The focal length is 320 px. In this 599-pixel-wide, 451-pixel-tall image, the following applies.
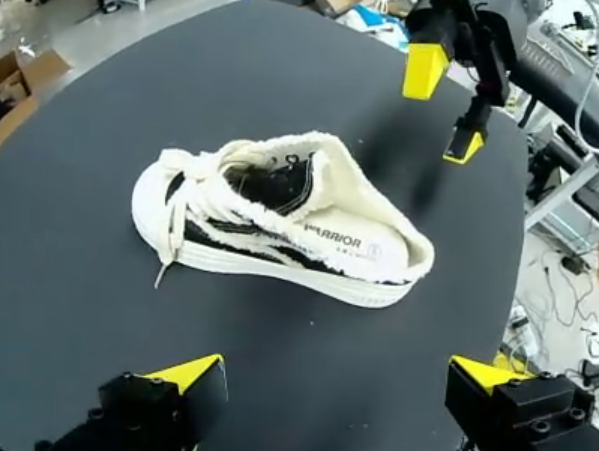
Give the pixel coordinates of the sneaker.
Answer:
(282, 215)

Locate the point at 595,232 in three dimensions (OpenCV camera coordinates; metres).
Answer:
(1.539, 0.000, 1.128)

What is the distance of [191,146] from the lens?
33.3 centimetres

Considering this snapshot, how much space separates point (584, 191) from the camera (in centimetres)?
114.0

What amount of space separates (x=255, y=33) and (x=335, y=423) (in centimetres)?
58.4

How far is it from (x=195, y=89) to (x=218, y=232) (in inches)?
10.34

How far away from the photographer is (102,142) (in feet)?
1.066

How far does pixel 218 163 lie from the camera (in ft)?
0.720

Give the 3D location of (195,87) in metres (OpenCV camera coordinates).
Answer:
(-0.144, -0.187, 0.389)

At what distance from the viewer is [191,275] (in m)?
0.260

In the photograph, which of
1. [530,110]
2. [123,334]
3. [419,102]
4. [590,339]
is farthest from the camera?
[590,339]

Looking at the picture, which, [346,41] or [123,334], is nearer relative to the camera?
[123,334]

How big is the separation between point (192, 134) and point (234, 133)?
49mm

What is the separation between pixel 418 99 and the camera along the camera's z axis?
449mm

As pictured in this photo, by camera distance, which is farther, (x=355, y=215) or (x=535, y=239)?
(x=535, y=239)

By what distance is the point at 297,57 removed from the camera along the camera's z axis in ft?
1.510

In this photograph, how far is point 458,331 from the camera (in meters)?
0.263
